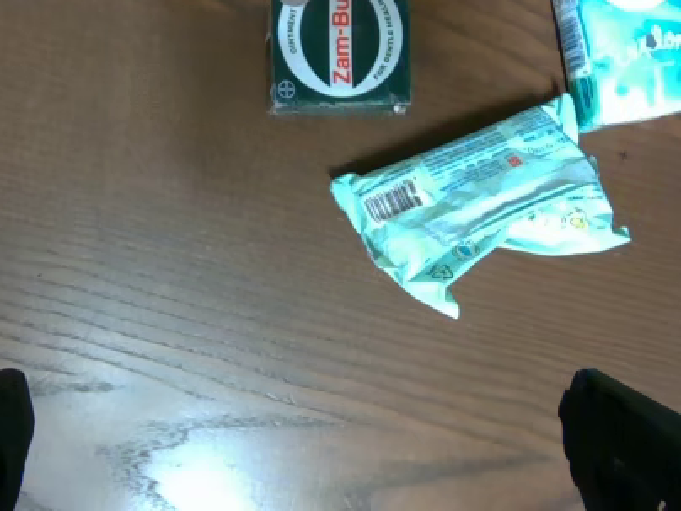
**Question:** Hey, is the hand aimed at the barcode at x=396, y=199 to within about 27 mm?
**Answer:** No

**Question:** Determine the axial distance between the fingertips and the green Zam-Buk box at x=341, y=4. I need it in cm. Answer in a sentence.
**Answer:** The along-axis distance from the fingertips to the green Zam-Buk box at x=341, y=4 works out to 18.2 cm.

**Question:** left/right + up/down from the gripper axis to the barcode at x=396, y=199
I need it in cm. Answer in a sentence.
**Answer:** To line the gripper up with the barcode at x=396, y=199 in its own frame, it should move 4.6 cm to the right and 3.2 cm down.

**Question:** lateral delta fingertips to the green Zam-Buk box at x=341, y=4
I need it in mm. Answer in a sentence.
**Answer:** The lateral move that lines the hand up with the green Zam-Buk box at x=341, y=4 is 20 mm to the right.

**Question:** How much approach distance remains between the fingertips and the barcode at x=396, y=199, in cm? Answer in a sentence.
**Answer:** Measured along the approach axis, the fingertips are short of the barcode at x=396, y=199 by 15.0 cm.

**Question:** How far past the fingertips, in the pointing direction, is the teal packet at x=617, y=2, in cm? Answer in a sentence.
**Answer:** The along-axis distance from the fingertips to the teal packet at x=617, y=2 works out to 20.2 cm.

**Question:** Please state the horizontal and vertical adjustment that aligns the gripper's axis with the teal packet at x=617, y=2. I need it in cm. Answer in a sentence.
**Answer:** The sideways and vertical offset from the gripper's axis to the teal packet at x=617, y=2 is 15.2 cm to the right and 4.7 cm up.

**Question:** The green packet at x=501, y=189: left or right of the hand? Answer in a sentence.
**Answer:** In the photo, the green packet at x=501, y=189 is found to the right of the gripper.

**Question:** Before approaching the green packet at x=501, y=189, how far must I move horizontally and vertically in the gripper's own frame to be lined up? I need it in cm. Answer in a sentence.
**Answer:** The alignment correction needed for the green packet at x=501, y=189 in the gripper frame is 9.1 cm to the right and 2.6 cm down.

